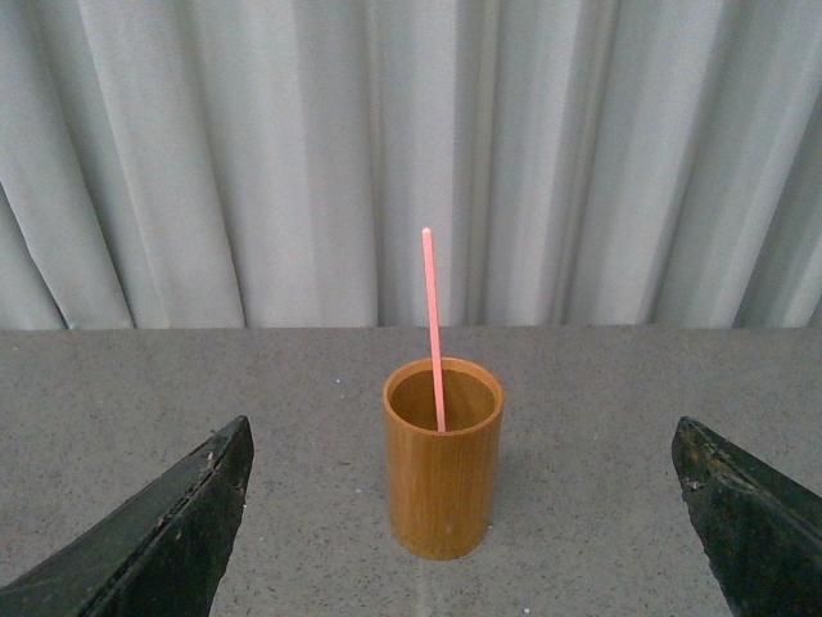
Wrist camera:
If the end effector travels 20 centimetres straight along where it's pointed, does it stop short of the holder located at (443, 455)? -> No.
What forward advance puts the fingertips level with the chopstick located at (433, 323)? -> 25 centimetres.
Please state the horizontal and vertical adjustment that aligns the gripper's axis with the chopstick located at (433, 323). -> Right 1 centimetre, down 12 centimetres.
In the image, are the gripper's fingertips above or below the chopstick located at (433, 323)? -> In the image, the gripper's fingertips are below the chopstick located at (433, 323).
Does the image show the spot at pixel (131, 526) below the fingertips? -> Yes.
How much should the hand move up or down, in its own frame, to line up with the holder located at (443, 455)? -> Move 17 centimetres down.
